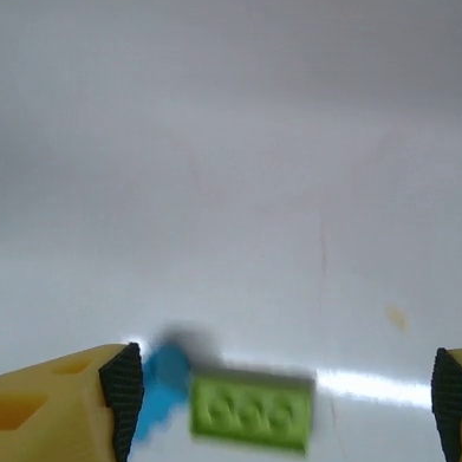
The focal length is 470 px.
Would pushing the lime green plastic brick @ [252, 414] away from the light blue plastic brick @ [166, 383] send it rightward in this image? yes
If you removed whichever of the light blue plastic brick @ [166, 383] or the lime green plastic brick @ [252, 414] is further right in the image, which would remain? the light blue plastic brick
